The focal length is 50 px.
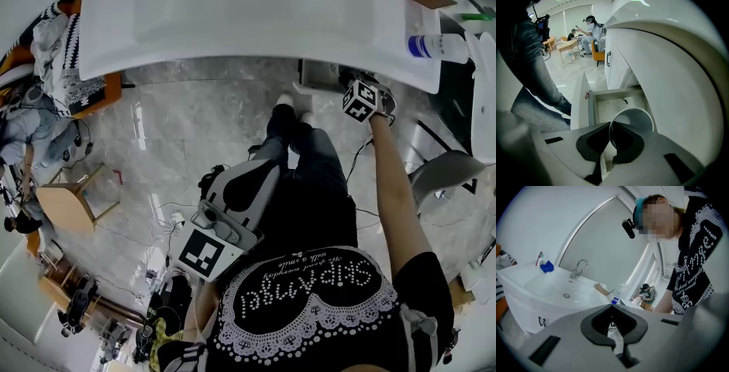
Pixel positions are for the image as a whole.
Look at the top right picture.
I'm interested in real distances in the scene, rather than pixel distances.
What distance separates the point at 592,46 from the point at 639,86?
1.06m

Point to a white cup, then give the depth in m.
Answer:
(638, 117), 0.116 m

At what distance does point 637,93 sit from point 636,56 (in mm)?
152

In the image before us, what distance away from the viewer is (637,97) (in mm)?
240

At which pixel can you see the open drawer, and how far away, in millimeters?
[613, 106], 217 millimeters

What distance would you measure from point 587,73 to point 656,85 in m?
1.14

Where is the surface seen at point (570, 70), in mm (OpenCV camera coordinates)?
(-938, -541, 990)

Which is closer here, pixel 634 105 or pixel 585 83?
pixel 585 83

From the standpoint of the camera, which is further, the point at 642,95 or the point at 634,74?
the point at 642,95

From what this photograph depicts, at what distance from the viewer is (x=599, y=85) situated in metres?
0.88

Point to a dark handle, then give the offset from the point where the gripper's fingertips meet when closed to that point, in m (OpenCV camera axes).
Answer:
[609,60], offset (-0.017, -0.335, 0.293)

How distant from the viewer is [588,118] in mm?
116

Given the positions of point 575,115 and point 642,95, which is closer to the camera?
point 575,115

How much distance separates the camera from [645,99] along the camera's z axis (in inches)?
8.56

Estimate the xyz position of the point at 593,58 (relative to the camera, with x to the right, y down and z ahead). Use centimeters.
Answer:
(-36.6, -71.3, 93.2)

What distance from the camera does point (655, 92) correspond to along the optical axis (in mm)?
73

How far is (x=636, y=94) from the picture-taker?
0.772 feet

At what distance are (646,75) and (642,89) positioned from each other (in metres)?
0.03

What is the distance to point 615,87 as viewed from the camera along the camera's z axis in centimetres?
30.9

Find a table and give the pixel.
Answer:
(568,45)

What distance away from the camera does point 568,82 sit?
84.5cm
